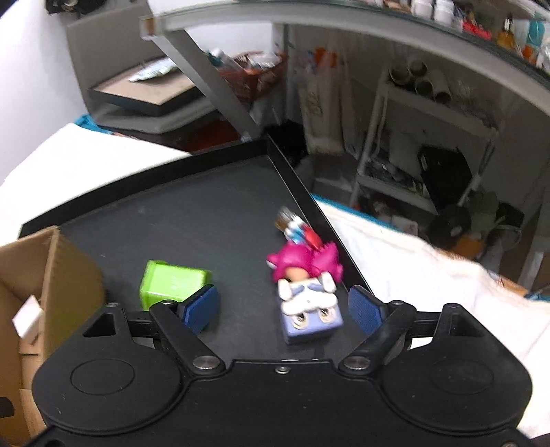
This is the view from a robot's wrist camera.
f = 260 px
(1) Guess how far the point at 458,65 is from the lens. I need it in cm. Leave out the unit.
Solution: 40.2
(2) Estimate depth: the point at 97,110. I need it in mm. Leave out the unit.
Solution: 586
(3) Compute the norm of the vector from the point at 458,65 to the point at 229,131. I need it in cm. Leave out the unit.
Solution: 66.7
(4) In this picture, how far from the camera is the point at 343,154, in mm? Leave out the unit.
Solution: 603
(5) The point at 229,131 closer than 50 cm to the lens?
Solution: no
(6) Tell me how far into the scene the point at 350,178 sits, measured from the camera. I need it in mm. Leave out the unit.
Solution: 856
